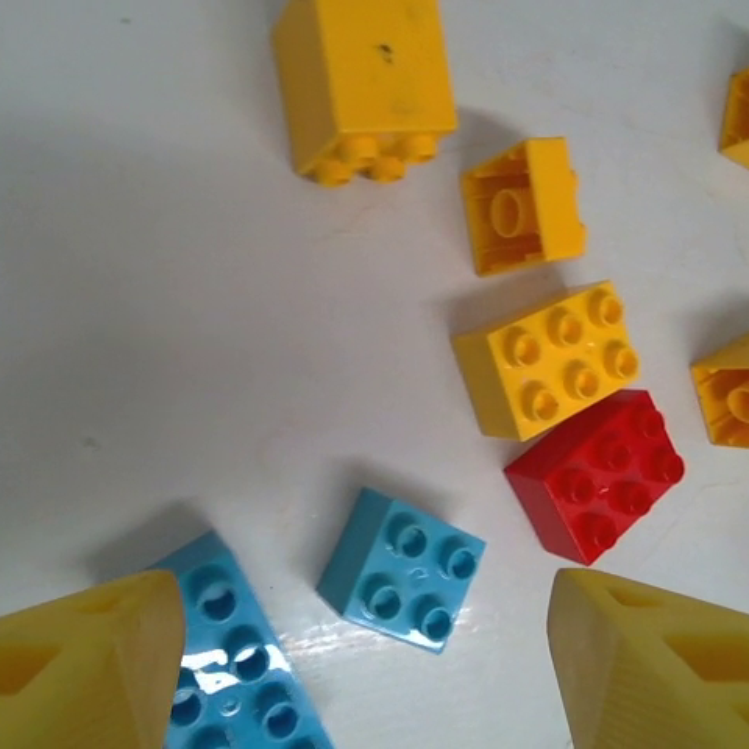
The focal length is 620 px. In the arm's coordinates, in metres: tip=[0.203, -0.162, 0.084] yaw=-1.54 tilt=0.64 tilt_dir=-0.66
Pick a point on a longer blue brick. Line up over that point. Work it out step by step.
Longer blue brick: pixel (230, 663)
Going straight down, the gripper lands at: (248, 519)
Gap right in the picture: about -0.010 m
Gap up in the picture: about -0.027 m
Picture right, in the arm's axes = (cos(yaw), sin(yaw)) = (cos(-1.54), sin(-1.54)) = (0.031, -1.000)
Picture up, in the arm's axes = (-sin(yaw), cos(yaw)) = (1.000, 0.031)
Move = gap right * picture right + gap up * picture up = -0.010 * (0.031, -1.000) + (-0.027) * (1.000, 0.031) = (-0.027, 0.009) m
Target = tip + move = (0.203, -0.162) + (-0.027, 0.009) = (0.176, -0.153) m
Length of the move = sqrt((-0.027)^2 + 0.009^2) = 0.028 m
Lined up before the move (within 0.02 m)? 0.028 >= 0.02, so no
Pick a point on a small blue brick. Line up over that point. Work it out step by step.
Small blue brick: pixel (401, 570)
Going straight down, the gripper lands at: (248, 519)
Gap right in the picture: about 0.035 m
Gap up in the picture: about -0.012 m
Picture right, in the arm's axes = (cos(yaw), sin(yaw)) = (cos(-1.54), sin(-1.54)) = (0.031, -1.000)
Picture up, in the arm's axes = (-sin(yaw), cos(yaw)) = (1.000, 0.031)
Move = gap right * picture right + gap up * picture up = 0.035 * (0.031, -1.000) + (-0.012) * (1.000, 0.031) = (-0.011, -0.035) m
Target = tip + move = (0.203, -0.162) + (-0.011, -0.035) = (0.192, -0.197) m
Length of the move = sqrt((-0.011)^2 + (-0.035)^2) = 0.037 m
Lined up before the move (within 0.02 m)? 0.037 >= 0.02, so no
